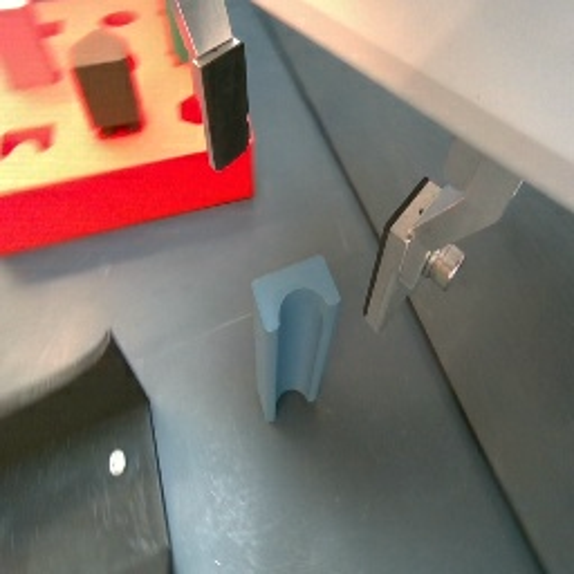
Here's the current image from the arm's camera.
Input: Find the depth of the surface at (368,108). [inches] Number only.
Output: 13.1
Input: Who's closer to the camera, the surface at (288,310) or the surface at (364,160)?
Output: surface at (288,310)
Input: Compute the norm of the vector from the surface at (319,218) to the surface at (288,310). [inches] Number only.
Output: 6.3
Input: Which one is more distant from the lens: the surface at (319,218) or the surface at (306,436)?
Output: surface at (319,218)
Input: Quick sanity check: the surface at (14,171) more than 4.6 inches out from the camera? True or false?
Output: True.
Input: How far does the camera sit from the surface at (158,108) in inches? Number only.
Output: 12.2
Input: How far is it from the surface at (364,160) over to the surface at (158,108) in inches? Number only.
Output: 7.5
